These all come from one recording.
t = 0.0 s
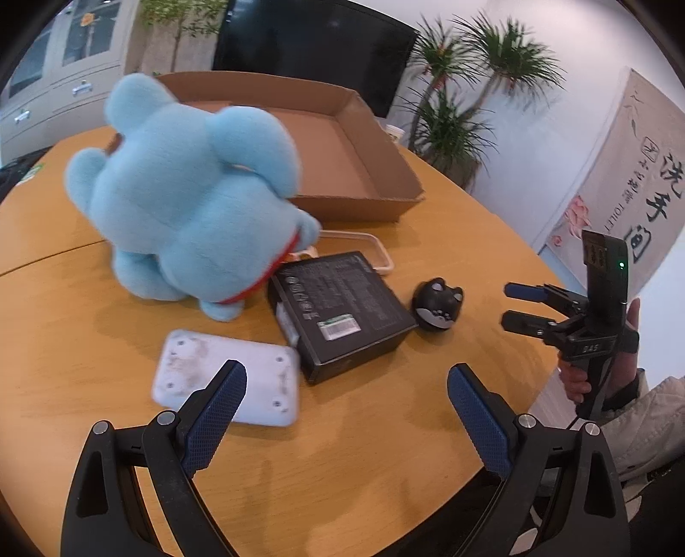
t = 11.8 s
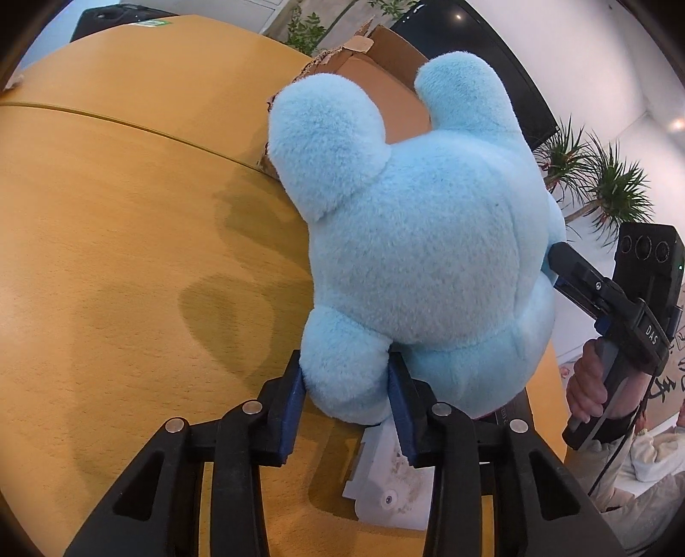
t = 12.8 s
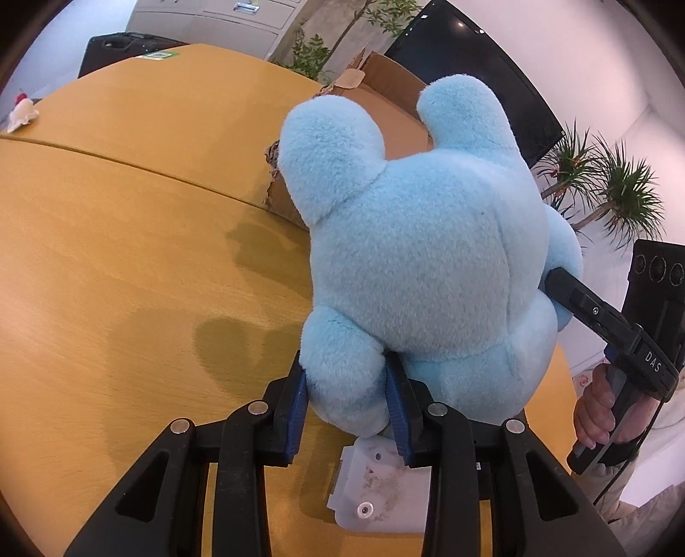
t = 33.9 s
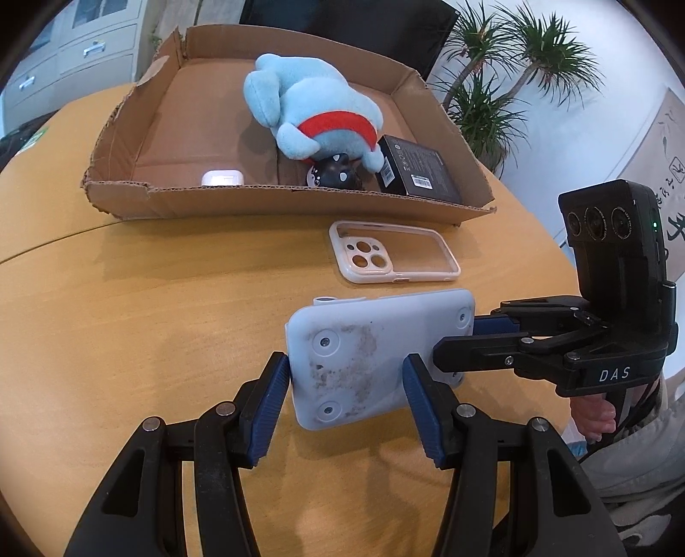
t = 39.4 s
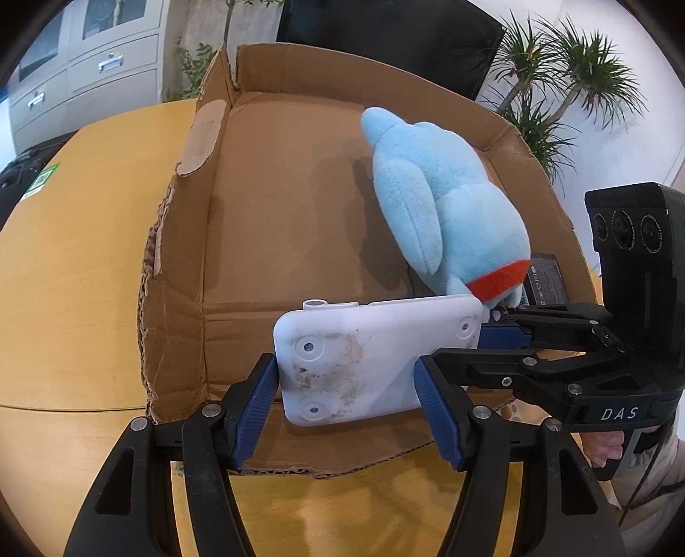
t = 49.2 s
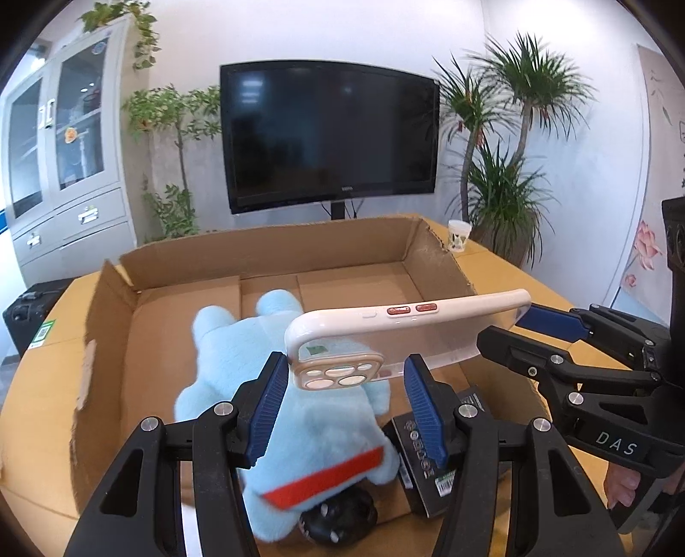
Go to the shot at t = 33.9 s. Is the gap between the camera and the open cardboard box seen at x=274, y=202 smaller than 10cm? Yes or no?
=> No.
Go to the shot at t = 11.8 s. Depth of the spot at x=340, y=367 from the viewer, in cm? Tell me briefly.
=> Maybe 8.9cm.
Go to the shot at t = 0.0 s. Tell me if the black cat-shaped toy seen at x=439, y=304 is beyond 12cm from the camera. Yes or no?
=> Yes.
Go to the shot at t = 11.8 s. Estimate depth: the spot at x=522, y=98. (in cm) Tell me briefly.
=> Approximately 99.4cm.
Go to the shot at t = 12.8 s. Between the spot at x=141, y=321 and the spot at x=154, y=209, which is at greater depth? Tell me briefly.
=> The spot at x=154, y=209, I'd say.
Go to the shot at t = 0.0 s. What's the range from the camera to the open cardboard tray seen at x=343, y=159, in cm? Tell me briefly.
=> Looks like 50.5cm.
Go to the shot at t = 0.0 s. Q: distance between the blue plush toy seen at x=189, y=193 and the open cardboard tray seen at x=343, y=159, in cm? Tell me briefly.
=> Straight line: 41.8cm.
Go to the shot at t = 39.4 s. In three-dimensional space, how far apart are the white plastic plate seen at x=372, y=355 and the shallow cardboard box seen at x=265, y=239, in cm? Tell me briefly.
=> It's about 13.9cm.
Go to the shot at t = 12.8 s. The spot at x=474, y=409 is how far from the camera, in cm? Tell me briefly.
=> The depth is 9.8cm.
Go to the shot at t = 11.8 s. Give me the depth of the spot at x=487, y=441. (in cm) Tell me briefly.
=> I'd say 6.2cm.
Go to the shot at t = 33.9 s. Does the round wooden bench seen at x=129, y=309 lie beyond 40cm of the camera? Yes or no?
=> No.
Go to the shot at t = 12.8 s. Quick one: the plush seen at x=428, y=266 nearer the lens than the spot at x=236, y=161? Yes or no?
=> Yes.
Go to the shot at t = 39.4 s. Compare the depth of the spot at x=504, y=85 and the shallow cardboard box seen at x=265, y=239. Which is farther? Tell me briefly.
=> The spot at x=504, y=85, by depth.
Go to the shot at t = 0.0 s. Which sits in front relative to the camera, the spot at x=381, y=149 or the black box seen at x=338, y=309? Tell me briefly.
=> Going with the black box seen at x=338, y=309.
